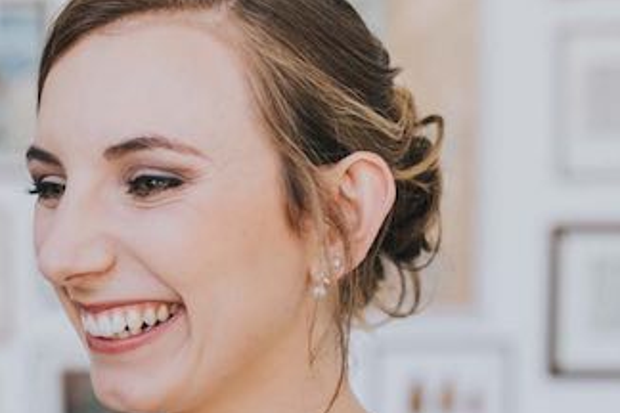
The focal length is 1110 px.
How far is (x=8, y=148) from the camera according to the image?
8.96 ft

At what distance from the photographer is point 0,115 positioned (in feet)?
8.96

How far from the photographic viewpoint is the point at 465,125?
286 cm

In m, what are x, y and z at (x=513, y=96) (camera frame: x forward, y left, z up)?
(2.88, -0.50, 0.27)

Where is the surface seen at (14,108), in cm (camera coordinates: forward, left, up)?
(273, 74, 25)

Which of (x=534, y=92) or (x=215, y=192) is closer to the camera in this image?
(x=215, y=192)

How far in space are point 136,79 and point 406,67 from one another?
1.87 meters

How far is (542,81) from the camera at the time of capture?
9.47 feet

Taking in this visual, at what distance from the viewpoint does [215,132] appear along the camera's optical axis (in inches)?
40.5

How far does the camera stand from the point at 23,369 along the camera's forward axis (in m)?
2.73

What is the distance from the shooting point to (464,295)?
113 inches

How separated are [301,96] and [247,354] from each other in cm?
25

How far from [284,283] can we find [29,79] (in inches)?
71.5

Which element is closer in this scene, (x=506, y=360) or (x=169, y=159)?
(x=169, y=159)

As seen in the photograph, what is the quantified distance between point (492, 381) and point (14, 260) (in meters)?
1.25

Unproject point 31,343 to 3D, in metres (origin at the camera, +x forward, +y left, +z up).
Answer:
(2.74, 0.70, -0.34)

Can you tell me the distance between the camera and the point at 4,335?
2.73m

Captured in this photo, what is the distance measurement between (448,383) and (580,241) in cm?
48

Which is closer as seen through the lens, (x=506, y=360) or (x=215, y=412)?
(x=215, y=412)

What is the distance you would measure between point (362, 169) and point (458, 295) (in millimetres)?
1790

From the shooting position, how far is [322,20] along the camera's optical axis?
1.14 metres
